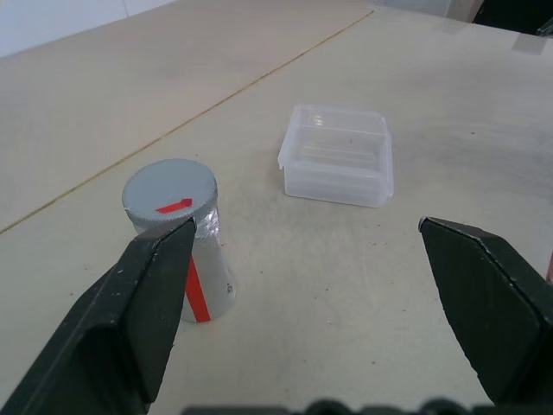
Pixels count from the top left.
(1) From where the camera is, is the spot at (74, 183) the more distant one compared to the spot at (466, 280)? Write 1 for yes and 0 for no.
Solution: 1
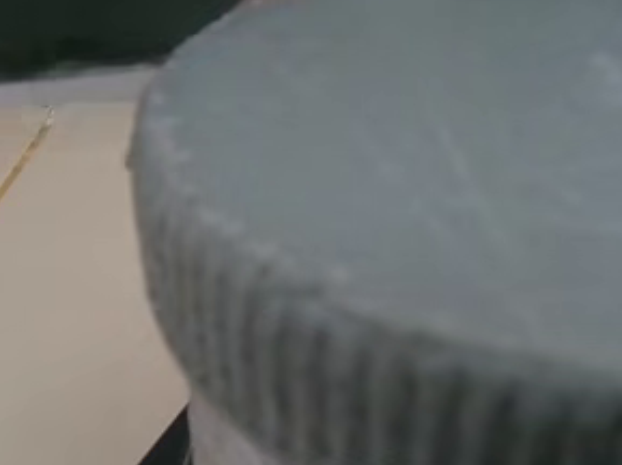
(2) From where the camera is, is the spot at (41, 125) the more distant one compared to the spot at (442, 205)? Write 1 for yes and 0 for no.
Solution: 1
